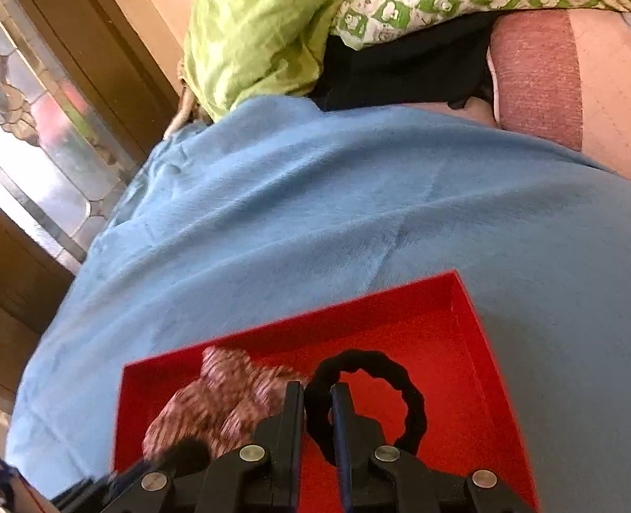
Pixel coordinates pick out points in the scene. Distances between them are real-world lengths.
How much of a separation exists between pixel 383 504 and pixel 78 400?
1.065ft

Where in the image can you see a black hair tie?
(406, 390)

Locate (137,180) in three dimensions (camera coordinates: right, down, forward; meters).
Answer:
(-0.321, -0.151, 0.504)

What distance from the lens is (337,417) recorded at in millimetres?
90

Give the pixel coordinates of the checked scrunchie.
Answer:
[226,402]

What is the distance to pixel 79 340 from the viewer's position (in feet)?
0.929

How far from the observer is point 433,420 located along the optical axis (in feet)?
0.471

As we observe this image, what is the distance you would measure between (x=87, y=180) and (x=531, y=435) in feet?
3.226

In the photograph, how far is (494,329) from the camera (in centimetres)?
16.8

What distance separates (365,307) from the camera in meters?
0.175

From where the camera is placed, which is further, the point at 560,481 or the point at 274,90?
the point at 274,90

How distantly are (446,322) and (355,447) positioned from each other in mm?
127

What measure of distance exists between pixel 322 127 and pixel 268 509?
1.142 feet

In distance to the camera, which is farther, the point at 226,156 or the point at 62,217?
the point at 62,217

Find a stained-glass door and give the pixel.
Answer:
[19,122]

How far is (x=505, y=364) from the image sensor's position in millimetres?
151

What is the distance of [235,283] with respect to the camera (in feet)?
0.809

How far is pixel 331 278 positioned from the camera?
22.9 centimetres

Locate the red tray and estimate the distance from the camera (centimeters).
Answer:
[474, 366], 15.3 centimeters

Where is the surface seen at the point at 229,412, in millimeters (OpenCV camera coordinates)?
(-43, 76, 138)

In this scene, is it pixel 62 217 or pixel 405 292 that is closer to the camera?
pixel 405 292
